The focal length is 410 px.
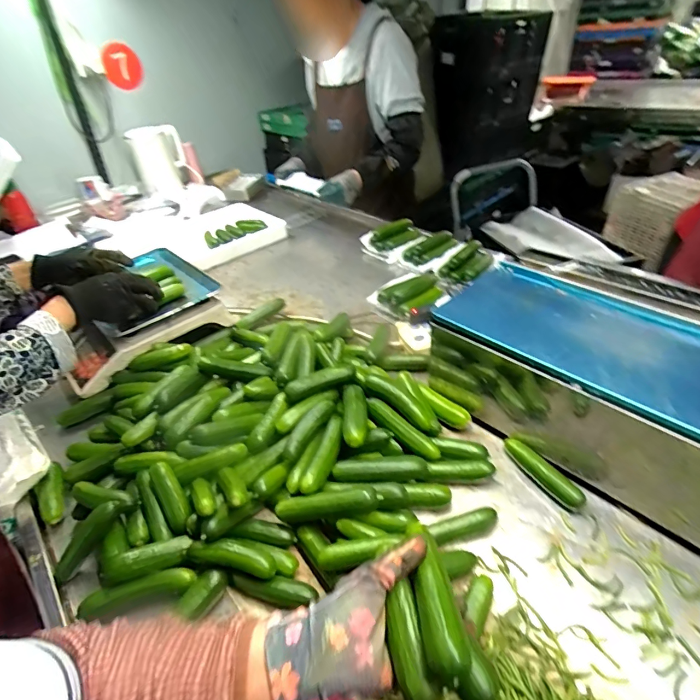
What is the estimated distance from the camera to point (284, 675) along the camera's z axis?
285 mm

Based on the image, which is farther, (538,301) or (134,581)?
(538,301)

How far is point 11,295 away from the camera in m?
0.796

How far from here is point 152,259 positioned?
986 millimetres

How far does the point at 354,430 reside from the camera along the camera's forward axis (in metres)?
0.555

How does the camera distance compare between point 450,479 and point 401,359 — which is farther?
point 401,359

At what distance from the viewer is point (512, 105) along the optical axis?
2032 mm

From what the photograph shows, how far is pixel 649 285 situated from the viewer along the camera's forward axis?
606mm

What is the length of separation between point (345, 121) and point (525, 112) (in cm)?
135.8

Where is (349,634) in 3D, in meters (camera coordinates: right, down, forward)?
(0.000, 0.204, 0.296)

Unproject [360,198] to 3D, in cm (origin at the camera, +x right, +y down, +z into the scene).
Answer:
(3.3, -49.0, 133.3)

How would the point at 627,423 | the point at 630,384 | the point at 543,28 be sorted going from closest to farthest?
1. the point at 630,384
2. the point at 627,423
3. the point at 543,28

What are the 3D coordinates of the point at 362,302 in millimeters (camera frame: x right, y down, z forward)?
(29, -113, 987)

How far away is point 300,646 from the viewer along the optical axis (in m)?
0.294

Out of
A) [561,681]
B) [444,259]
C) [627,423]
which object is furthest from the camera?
[444,259]

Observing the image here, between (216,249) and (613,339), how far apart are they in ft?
3.319

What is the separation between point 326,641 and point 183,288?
726 millimetres

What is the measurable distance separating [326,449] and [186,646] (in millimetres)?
279

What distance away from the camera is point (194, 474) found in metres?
0.567

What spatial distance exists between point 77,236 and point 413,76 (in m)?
1.142

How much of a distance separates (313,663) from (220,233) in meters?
1.212

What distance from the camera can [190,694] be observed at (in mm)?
285
